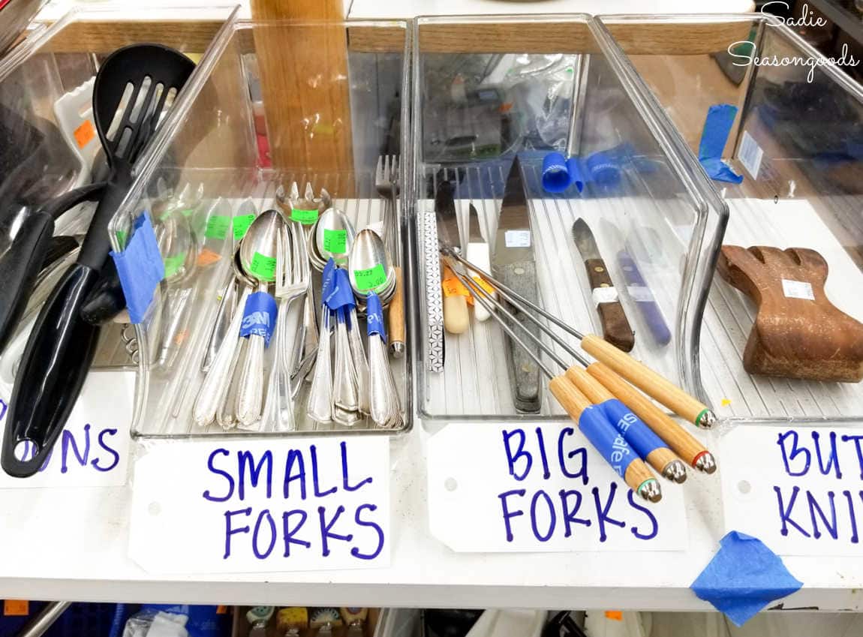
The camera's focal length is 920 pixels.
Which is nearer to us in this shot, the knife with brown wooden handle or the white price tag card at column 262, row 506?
The white price tag card.
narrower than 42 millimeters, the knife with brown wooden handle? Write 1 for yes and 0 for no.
1
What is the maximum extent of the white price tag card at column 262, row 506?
Roughly 157 millimeters.
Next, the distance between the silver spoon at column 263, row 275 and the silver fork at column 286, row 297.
Roughly 29 millimeters.
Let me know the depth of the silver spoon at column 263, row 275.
Roughly 687 millimeters.
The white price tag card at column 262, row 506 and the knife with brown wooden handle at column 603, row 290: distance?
Roughly 299 millimeters.
